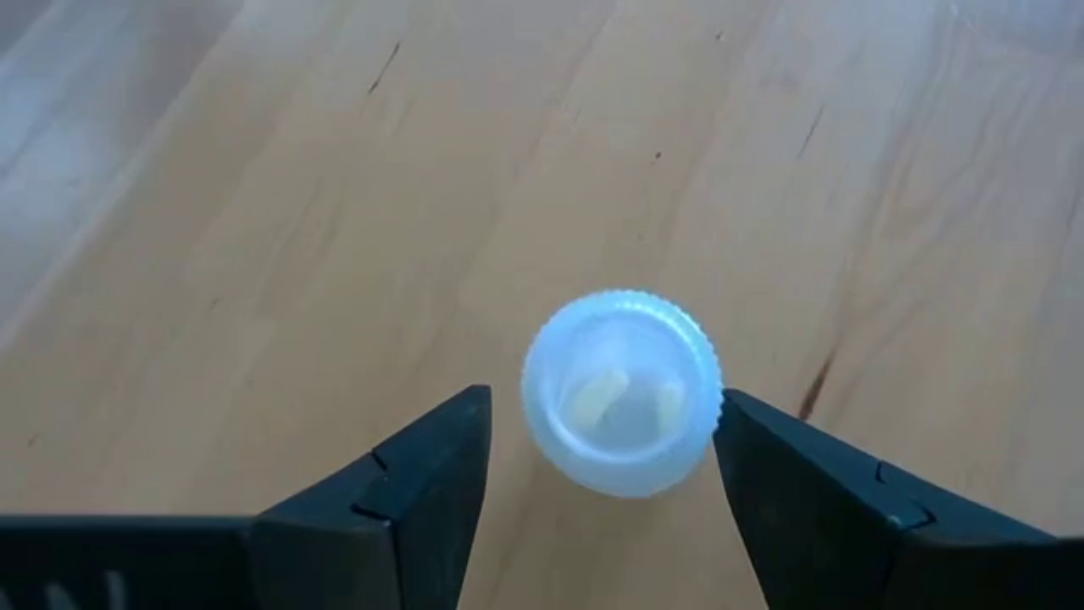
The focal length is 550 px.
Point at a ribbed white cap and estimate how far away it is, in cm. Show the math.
Location: (622, 393)
Endpoints: (621, 290), (621, 497)
Span in pixels = 497 − 290 = 207 px
Physical span ≈ 3.7 cm
Distance from the camera = focal length × physical span ÷ span in pixels = 550 × 3.7 ÷ 207 = 9.8 cm
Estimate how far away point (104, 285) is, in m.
0.181
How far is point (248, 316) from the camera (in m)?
0.169
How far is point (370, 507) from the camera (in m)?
0.060
